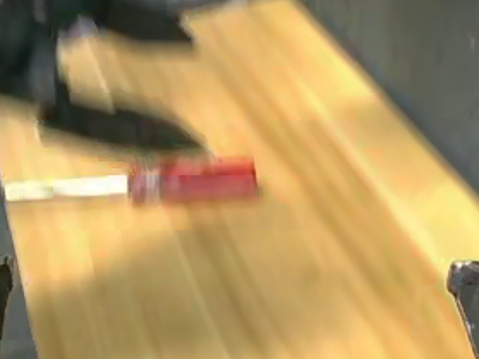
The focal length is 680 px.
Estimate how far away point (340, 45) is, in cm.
54.3
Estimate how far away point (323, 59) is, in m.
0.542
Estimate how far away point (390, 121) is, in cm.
48.1
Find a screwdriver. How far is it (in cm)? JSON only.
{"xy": [177, 181], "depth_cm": 43.5}
